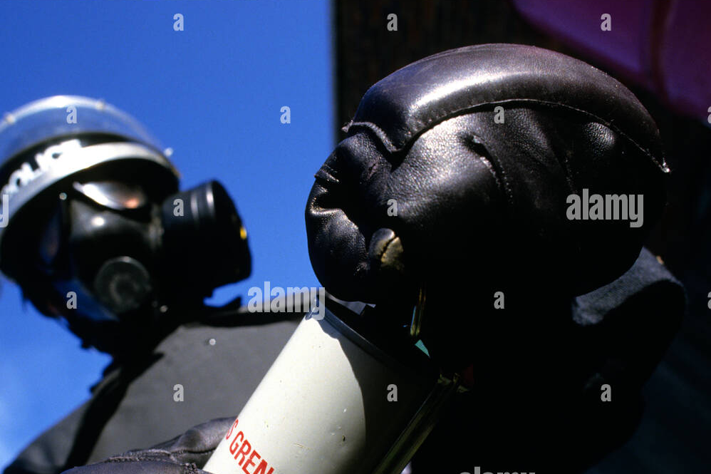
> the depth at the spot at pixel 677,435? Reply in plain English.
The spot at pixel 677,435 is at a depth of 81.8 centimetres.
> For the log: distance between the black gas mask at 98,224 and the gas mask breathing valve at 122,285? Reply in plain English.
Taking depth into account, the black gas mask at 98,224 and the gas mask breathing valve at 122,285 are 6.1 centimetres apart.
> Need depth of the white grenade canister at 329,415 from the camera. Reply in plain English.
The white grenade canister at 329,415 is at a depth of 30.2 centimetres.
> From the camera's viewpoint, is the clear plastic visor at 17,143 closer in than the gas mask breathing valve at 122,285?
no
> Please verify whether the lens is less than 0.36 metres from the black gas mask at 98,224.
no
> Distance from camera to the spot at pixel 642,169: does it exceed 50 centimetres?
no
